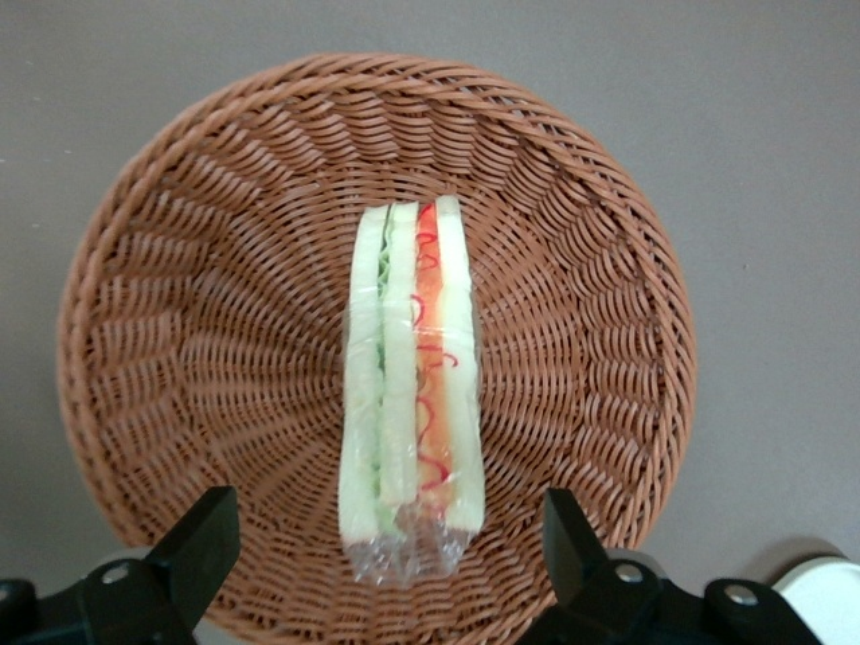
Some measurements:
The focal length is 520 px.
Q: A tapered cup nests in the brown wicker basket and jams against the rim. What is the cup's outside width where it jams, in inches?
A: 10.4 inches
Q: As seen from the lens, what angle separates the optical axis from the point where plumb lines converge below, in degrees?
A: 8 degrees
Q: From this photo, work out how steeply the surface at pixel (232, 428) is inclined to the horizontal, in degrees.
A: 4 degrees
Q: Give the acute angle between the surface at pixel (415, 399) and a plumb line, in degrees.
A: 53 degrees
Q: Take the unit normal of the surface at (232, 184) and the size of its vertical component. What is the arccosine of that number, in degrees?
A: 62 degrees
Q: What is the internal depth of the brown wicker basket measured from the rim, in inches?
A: 1.8 inches
